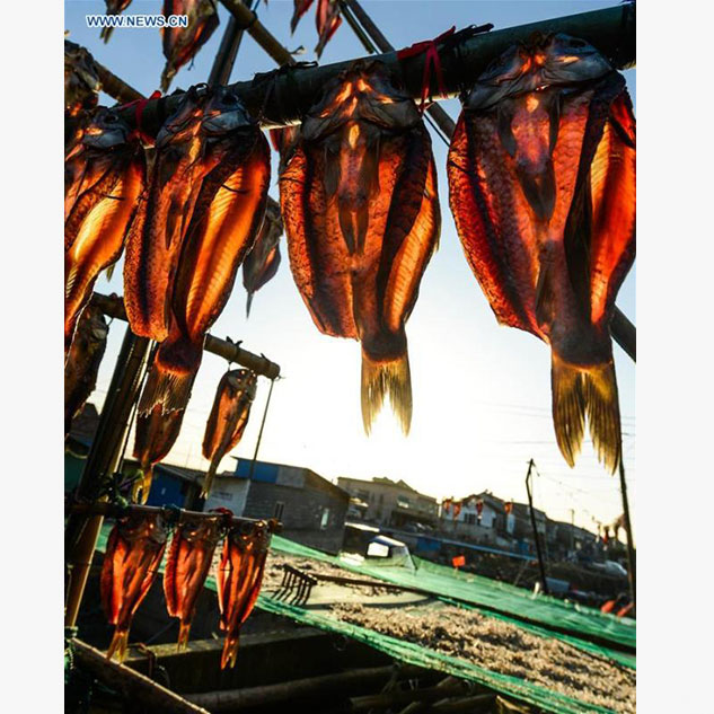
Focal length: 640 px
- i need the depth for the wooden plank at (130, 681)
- Roughly 2990 mm.
